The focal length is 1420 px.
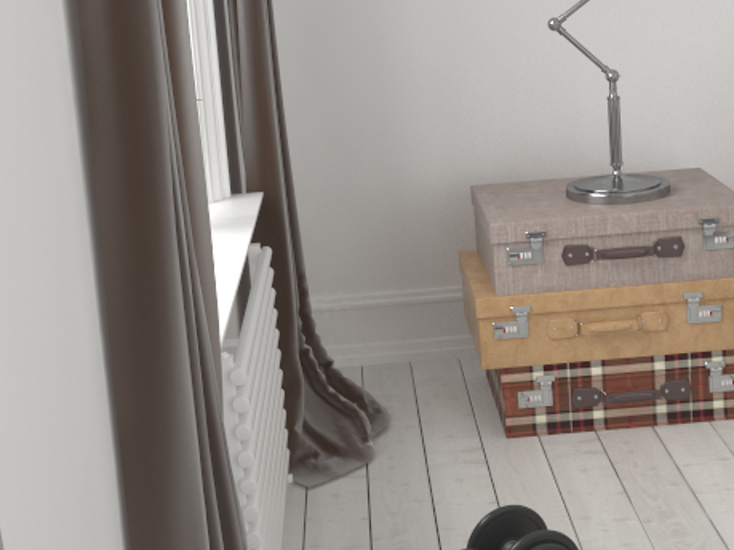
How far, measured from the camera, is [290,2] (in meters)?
4.01

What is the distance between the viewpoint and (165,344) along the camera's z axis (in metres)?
1.73

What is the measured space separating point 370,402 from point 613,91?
102 cm

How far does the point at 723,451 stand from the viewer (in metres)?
3.40

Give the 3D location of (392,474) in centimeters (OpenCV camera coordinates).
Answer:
(6, 47, 343)

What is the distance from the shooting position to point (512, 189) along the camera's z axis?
3.83m

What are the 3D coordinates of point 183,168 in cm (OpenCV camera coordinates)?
(-25, -15, 193)

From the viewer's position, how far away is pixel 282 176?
11.2ft

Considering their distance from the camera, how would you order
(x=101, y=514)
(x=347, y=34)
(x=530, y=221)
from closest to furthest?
(x=101, y=514), (x=530, y=221), (x=347, y=34)

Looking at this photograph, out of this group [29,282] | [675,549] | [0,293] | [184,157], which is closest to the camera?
[0,293]

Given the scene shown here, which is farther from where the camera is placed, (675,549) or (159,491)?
(675,549)

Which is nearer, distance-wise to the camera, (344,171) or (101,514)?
(101,514)

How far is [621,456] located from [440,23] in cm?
136

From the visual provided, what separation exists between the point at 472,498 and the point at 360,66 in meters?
1.38

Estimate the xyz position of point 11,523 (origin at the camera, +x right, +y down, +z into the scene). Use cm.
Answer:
(-30, 21, 125)

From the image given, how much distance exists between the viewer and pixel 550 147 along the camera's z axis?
13.5 feet

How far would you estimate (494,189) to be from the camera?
3.85m

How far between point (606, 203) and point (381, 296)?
898 millimetres

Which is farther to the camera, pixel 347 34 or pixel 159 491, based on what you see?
pixel 347 34

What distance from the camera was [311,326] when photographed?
12.1 feet

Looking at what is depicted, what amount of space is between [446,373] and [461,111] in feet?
2.49

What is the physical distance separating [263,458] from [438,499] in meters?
0.75

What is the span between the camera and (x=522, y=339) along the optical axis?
3521mm
